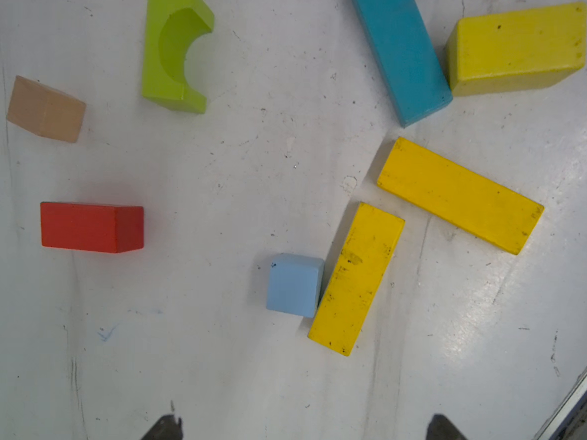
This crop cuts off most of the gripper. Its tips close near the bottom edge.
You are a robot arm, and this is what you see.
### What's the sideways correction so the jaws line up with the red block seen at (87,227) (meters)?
0.137 meters left.

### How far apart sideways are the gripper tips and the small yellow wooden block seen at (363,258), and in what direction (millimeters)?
43 millimeters right.

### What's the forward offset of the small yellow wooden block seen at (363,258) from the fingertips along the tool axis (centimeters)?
Around 11.8 centimeters.

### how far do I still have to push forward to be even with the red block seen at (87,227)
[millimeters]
Around 140 millimeters.

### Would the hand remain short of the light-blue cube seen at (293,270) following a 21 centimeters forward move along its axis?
No.

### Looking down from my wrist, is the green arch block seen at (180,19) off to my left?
Yes.

